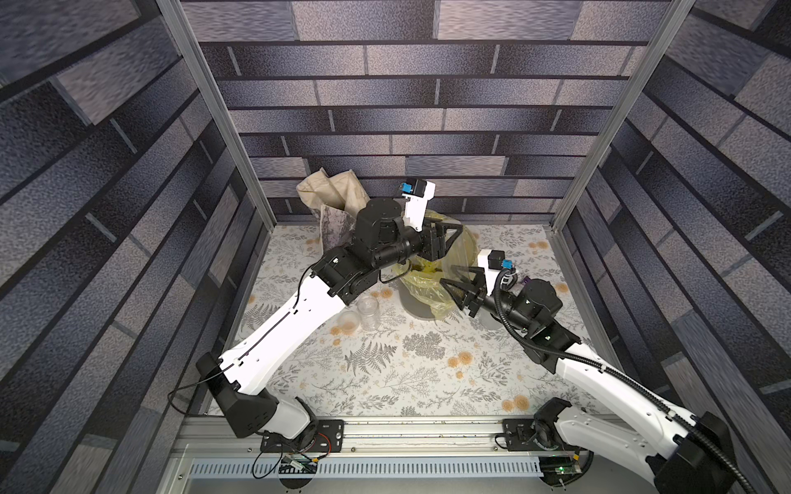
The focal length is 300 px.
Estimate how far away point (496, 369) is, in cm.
86.4
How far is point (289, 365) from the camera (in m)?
0.874
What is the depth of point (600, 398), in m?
0.499
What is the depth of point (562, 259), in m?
1.141
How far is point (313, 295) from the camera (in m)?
0.444
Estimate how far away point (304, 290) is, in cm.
45.0
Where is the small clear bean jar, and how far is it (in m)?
(370, 319), 0.939 m
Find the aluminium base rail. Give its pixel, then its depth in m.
(551, 429), 0.655 m
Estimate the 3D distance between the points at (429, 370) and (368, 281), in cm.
51.0
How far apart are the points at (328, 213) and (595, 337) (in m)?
0.919
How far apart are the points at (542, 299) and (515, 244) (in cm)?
66.9
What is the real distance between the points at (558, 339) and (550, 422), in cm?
21.9
